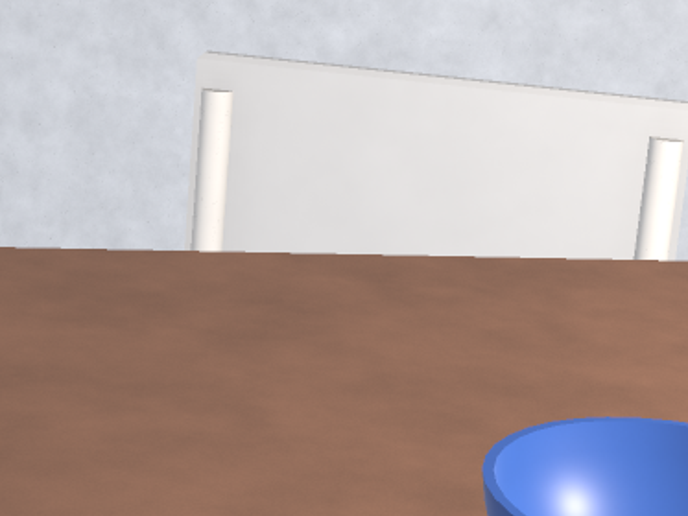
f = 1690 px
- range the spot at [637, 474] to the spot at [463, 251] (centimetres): 96
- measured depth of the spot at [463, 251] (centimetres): 145
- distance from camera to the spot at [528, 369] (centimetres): 65
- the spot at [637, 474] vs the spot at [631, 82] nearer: spot at [637, 474]
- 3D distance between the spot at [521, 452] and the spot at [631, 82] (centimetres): 253
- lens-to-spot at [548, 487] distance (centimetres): 47
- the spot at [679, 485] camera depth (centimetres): 48
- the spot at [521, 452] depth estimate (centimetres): 47
